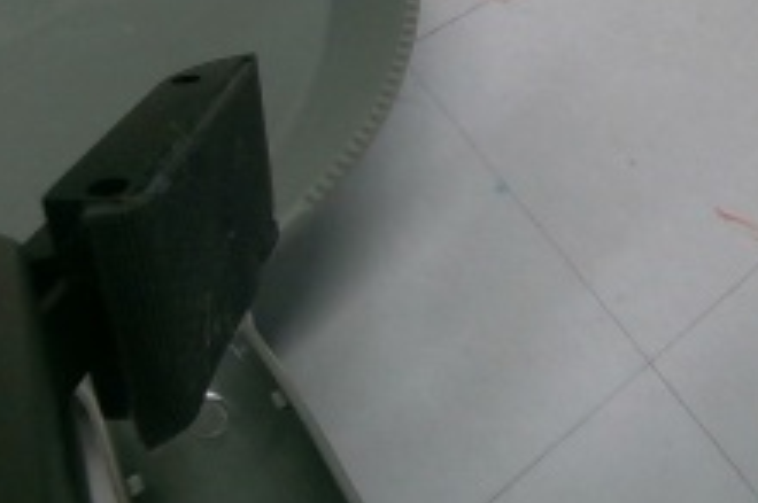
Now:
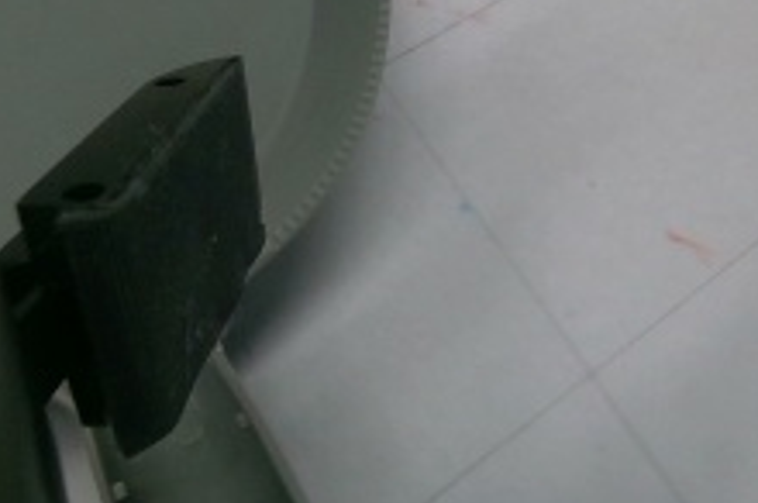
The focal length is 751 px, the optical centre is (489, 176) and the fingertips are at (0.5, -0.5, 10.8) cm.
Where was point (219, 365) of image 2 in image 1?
[255, 345]
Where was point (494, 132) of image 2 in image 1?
[527, 111]
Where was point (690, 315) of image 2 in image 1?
[749, 296]
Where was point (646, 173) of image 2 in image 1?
[688, 151]
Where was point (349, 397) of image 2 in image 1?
[389, 390]
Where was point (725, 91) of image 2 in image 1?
out of view
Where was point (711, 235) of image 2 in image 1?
out of view
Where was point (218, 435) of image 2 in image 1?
[251, 420]
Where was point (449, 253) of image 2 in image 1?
[487, 236]
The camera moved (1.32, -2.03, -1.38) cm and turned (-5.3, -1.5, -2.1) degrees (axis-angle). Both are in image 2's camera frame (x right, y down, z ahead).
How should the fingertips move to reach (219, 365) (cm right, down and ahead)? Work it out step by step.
Same point in image 1: (255, 345)
Lens distortion: small
Without the rotation = (255, 345) rotated by (5.3, 1.5, 2.1) degrees = (275, 264)
Parallax in y = 264 - 365 = -101 px
Pixels from centre = 264 - 176 = 88 px
Depth = (focal length × move down - pixels from centre × move ahead) / parallax = (751 × (-2.03) - 88 × (-1.38)) / (-101) = (-1524.53 - (-121.44)) / (-101) = -1403.09 / (-101) = 13.9 cm
Right of the camera = (x - centre x) × depth / focal length = (219 - 489) × 13.9 / 751 = -5.0 cm
Down from the camera = (y - centre y) × depth / focal length = (365 - 176) × 13.9 / 751 = 3.5 cm
From the fingertips = (right, down, depth) - fingertips = (-5.0, 3.5, 13.9) - (0.5, -0.5, 10.8) = (-5.5, 4.0, 3.1) cm
Between the fingers? no
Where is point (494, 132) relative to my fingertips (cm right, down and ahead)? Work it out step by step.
Same point in image 1: (527, 111)
Lens distortion: small
Without the rotation = (527, 111) rotated by (5.3, 1.5, 2.1) degrees = (551, 42)
Parallax in y = 42 - 132 = -90 px
Pixels from centre = 42 - 176 = -134 px
Depth = (focal length × move down - pixels from centre × move ahead) / parallax = (751 × (-2.03) - (-134) × (-1.38)) / (-90) = (-1524.53 - 184.92) / (-90) = -1709.45 / (-90) = 19.0 cm
Right of the camera = (x - centre x) × depth / focal length = (494 - 489) × 19.0 / 751 = 0.1 cm
Down from the camera = (y - centre y) × depth / focal length = (132 - 176) × 19.0 / 751 = -1.1 cm
From the fingertips = (right, down, depth) - fingertips = (0.1, -1.1, 19.0) - (0.5, -0.5, 10.8) = (-0.4, -0.6, 8.2) cm
Between the fingers? no
